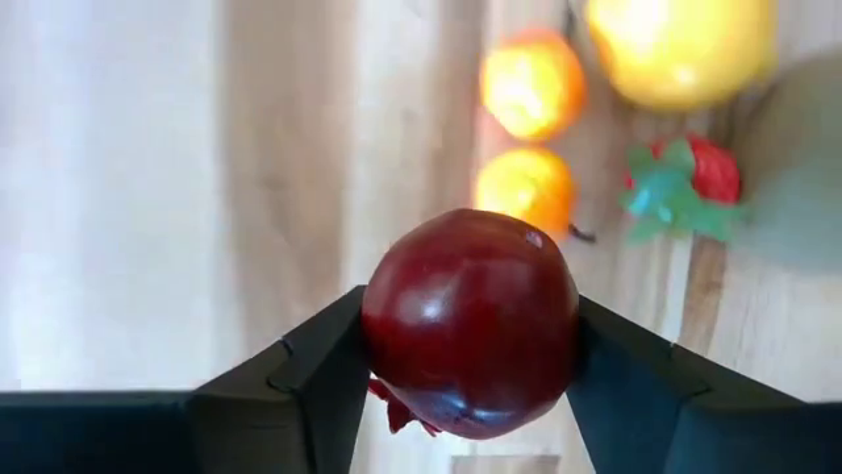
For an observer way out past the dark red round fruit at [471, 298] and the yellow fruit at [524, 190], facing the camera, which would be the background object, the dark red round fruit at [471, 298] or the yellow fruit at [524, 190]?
the dark red round fruit
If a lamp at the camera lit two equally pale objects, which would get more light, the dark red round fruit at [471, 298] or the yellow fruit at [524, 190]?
the dark red round fruit
